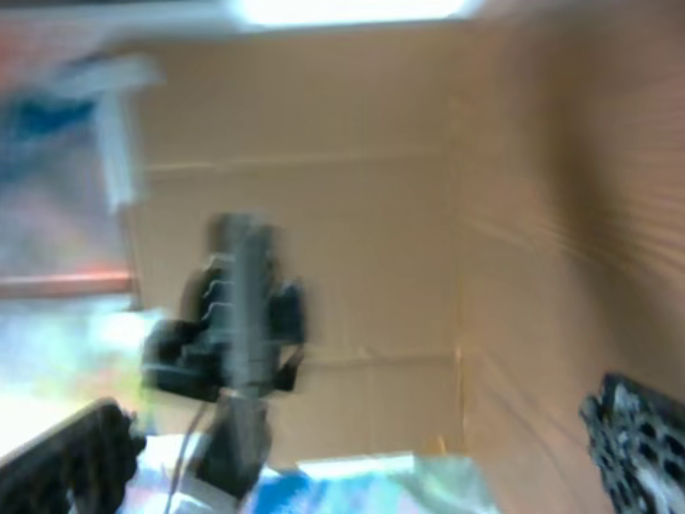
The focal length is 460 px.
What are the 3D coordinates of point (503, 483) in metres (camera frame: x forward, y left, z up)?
(0.701, -0.245, -0.344)

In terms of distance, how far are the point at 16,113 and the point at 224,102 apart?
0.349 metres

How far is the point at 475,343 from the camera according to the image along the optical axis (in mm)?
784

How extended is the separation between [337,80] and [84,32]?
41.9 centimetres

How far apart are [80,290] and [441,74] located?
2.414 ft

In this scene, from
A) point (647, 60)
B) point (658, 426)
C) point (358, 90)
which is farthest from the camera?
point (358, 90)

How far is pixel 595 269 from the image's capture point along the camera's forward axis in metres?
0.402

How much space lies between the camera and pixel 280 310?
37.6cm

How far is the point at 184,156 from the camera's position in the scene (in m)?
0.793

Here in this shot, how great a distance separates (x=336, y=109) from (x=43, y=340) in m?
0.672

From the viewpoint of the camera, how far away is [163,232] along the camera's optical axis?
815 mm

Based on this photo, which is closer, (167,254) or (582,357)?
(582,357)

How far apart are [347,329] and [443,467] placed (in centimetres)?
35.4

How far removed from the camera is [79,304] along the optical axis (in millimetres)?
832

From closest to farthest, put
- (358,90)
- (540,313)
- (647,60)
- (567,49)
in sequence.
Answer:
(647,60) < (567,49) < (540,313) < (358,90)

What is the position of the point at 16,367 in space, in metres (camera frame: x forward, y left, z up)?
(0.850, 0.600, -0.204)

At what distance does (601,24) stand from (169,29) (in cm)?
65.3

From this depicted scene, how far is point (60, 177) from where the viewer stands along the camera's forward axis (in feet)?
2.597

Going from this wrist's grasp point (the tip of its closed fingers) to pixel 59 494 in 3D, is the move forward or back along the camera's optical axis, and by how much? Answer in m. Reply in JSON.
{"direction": "back", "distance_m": 0.022}

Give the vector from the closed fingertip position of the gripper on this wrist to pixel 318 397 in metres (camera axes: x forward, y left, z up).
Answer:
(0.796, 0.045, -0.235)

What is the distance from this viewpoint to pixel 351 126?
793 millimetres

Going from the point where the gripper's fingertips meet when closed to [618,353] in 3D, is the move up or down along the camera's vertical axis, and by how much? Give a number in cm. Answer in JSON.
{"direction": "down", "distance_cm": 4.5}

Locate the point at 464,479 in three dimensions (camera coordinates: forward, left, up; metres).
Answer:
(0.936, -0.248, -0.450)

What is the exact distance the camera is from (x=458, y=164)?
797mm

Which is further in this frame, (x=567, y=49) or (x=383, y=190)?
(x=383, y=190)

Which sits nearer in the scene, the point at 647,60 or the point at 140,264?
the point at 647,60

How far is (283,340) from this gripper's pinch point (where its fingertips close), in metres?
0.279
